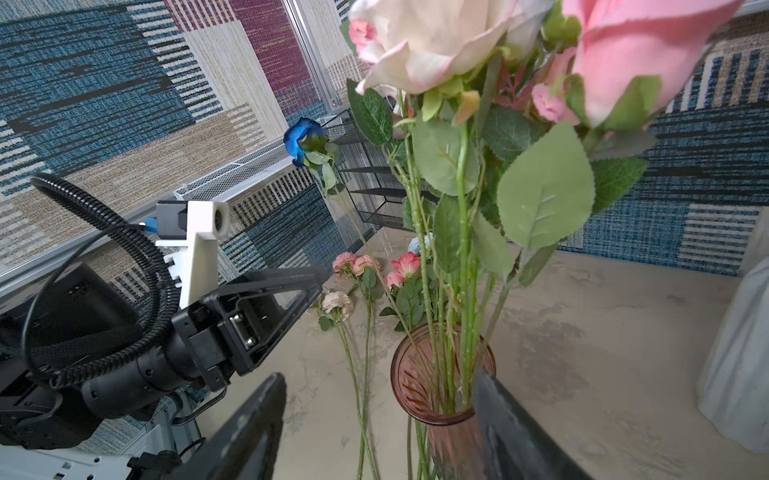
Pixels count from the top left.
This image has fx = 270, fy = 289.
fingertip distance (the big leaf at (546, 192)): 4.9 in
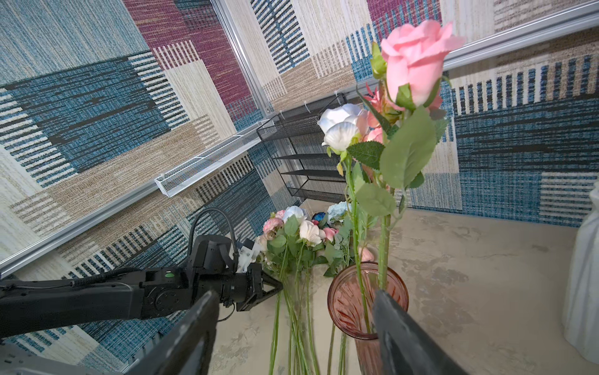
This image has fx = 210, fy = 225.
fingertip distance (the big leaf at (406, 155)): 6.7 in
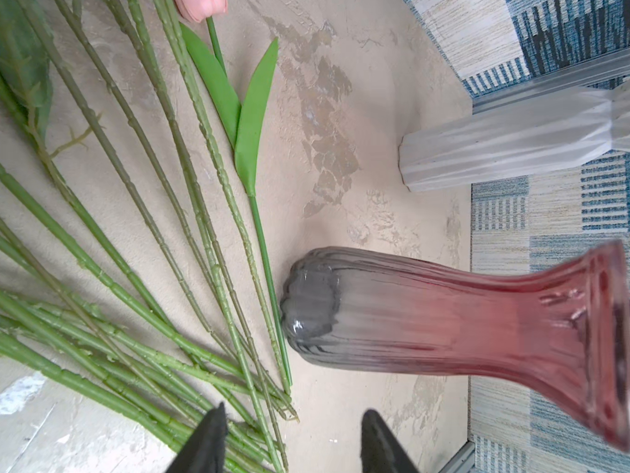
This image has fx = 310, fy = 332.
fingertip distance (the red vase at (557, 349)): 5.4 in
